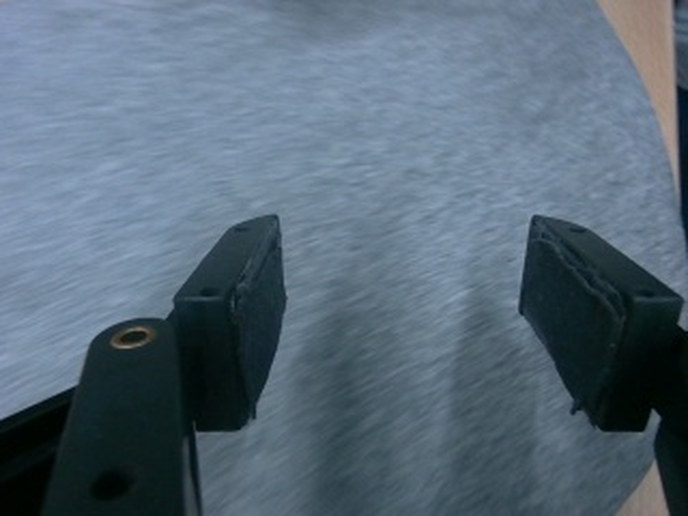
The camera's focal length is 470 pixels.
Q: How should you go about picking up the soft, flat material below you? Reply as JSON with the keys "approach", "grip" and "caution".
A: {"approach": "move to a free edge and come down slowly from above", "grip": "pinch a small fold gently between the jaws", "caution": "check that it isn't fixed down before lifting"}
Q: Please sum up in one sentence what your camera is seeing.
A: My two dark gripper jaws are open over a fuzzy grey surface with a curved edge, with some light wood-coloured surface showing at the right.
Q: Which lies at the greater depth: the spot at pixel (338,482) or the grey cloth seen at (377,162)?
A: the grey cloth seen at (377,162)
Q: Are the camera and the spot at pixel (349,340) more than 30 cm apart?
A: no
Q: What depth would a depth sensor at the camera report for the spot at pixel (607,295) in cm?
A: about 7.2 cm
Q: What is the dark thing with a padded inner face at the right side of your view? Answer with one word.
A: Gripper
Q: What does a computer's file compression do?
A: It encodes a file's data more compactly so that it takes up less storage space.
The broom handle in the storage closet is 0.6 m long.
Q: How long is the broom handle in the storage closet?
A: The broom handle is 0.6 m long.
